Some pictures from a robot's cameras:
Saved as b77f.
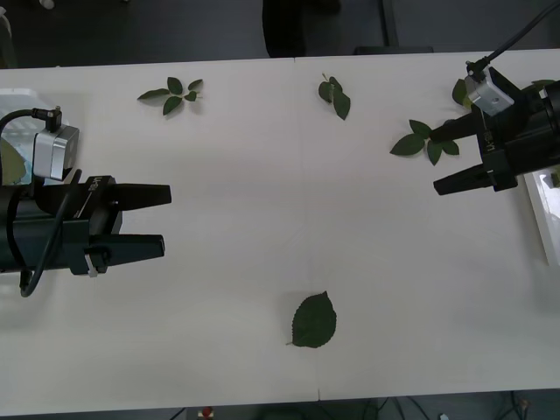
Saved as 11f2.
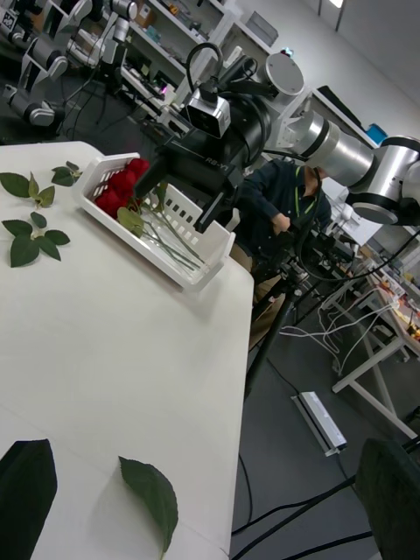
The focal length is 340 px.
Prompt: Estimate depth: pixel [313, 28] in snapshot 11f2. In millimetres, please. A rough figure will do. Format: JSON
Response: {"result_mm": 4976}

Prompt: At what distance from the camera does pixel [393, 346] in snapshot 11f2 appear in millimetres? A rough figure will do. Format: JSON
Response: {"result_mm": 2395}

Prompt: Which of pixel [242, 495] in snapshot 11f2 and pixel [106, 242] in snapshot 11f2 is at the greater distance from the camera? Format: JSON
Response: {"result": "pixel [242, 495] in snapshot 11f2"}

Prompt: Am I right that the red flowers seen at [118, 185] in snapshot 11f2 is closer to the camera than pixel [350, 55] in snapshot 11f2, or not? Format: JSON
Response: {"result": true}

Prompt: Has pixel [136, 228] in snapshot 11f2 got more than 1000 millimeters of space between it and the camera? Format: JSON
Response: {"result": false}

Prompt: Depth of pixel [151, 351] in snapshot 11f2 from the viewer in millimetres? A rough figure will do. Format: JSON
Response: {"result_mm": 592}

